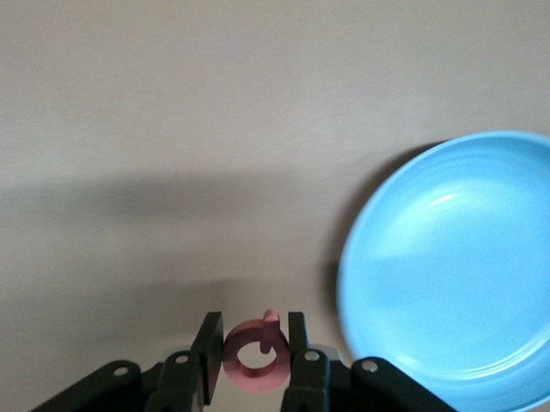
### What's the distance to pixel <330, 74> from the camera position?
8.7 in

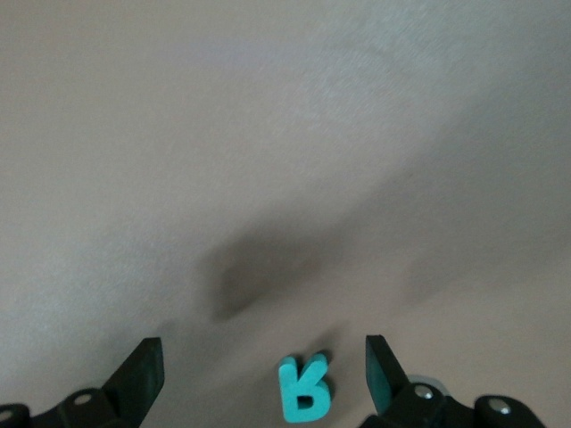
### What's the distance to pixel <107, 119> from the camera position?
6.8 in

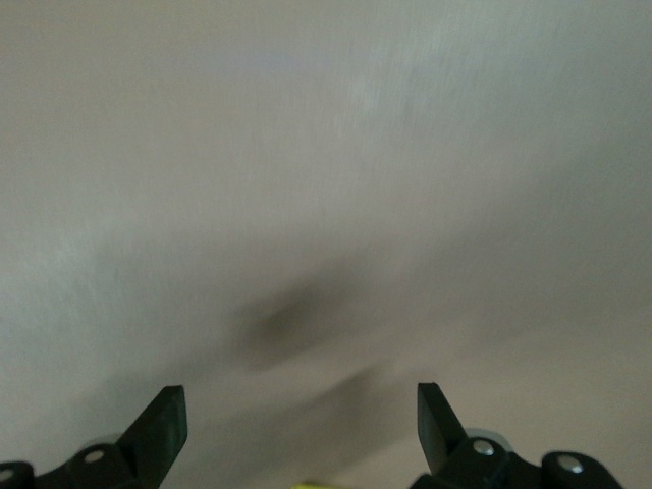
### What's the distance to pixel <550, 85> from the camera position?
6.8 in

